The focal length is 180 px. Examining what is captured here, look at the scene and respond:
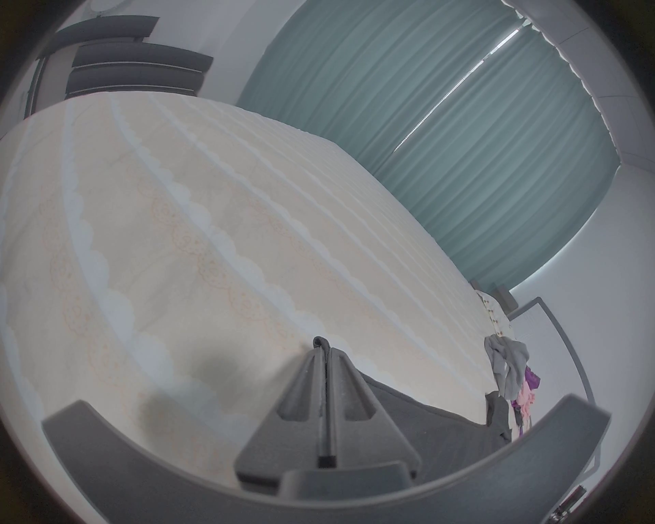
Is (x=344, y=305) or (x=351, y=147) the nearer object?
(x=344, y=305)

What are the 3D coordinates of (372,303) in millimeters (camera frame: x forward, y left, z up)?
(183, -49, -43)

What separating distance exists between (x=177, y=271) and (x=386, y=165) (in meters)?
1.53

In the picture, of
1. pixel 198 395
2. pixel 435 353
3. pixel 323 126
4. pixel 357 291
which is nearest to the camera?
pixel 198 395

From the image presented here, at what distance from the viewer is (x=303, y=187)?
0.25 meters

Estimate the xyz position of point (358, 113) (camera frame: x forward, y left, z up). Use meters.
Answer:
(1.156, -0.255, 1.204)

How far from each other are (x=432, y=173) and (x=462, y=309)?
1190 millimetres

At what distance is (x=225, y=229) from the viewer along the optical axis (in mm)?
122

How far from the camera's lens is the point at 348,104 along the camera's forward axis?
1142mm

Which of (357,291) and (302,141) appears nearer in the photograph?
(357,291)

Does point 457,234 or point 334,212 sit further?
point 457,234

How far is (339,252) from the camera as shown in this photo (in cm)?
20.3

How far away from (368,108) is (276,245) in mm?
1590

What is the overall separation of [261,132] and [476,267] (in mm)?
1908

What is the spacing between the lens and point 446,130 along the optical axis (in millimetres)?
987

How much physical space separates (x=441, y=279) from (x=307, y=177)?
469 millimetres

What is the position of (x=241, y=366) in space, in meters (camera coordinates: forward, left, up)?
(0.078, 0.044, -0.054)

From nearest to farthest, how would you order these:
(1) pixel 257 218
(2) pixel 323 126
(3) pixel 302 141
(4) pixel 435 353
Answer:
(1) pixel 257 218
(4) pixel 435 353
(3) pixel 302 141
(2) pixel 323 126

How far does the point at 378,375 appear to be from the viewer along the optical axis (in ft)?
0.41

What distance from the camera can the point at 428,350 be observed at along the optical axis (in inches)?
7.75

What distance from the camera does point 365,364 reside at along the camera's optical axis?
4.97 inches

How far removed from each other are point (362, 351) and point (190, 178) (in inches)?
8.39

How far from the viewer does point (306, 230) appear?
0.19 m
